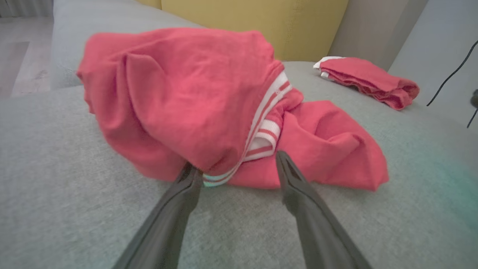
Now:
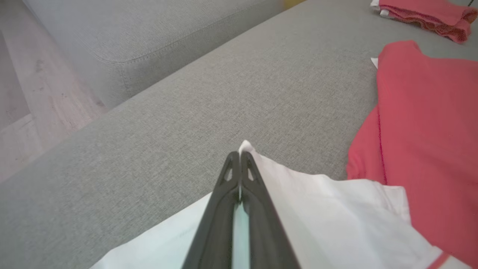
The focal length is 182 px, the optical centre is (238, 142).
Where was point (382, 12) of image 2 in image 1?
[323, 74]
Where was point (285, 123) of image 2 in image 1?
hidden
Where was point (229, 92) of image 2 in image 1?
hidden
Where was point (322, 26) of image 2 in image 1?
hidden
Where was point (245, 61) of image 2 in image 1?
hidden
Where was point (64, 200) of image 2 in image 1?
out of view
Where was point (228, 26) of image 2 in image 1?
hidden
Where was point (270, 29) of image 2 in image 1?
hidden
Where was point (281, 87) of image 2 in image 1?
hidden
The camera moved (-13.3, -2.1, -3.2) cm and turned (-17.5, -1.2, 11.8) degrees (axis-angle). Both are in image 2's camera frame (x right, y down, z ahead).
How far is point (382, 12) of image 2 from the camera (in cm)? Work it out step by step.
Match in image 1: (323, 74)
Lens distortion: too large to triangulate
Estimated depth ≈ 31.3 cm
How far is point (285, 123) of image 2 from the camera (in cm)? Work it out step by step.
Match in image 1: hidden, so can't triangulate
Estimated depth ≈ 17.7 cm
